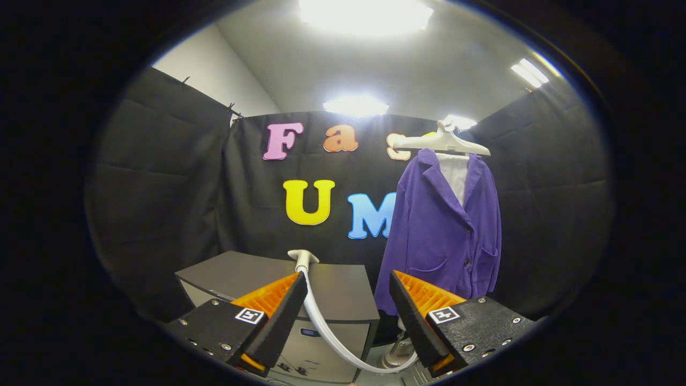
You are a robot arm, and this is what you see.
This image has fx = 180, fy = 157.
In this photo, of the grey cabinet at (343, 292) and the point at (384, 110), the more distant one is the point at (384, 110).
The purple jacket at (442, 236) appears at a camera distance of 17.5 in.
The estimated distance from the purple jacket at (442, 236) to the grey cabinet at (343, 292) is 12.7 in.
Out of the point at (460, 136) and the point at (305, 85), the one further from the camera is the point at (305, 85).
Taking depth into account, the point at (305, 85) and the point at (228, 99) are 52.0 in apart.
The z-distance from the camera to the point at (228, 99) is 41.5 in.
